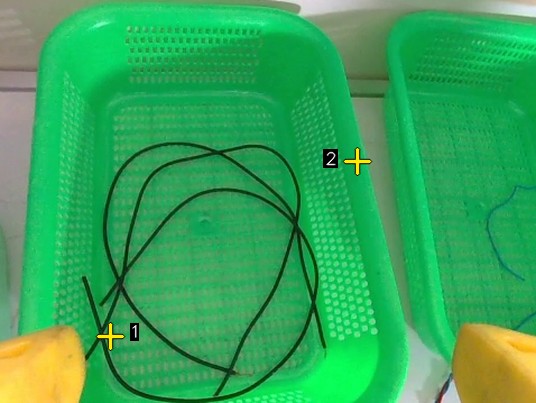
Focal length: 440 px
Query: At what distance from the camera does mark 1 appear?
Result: Along the camera's viewing axis, mark 1 is 376 millimeters out.
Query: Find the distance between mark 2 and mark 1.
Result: Mark 2 and mark 1 are 257 millimeters apart.
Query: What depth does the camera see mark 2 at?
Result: The camera depth at mark 2 is 378 millimeters.
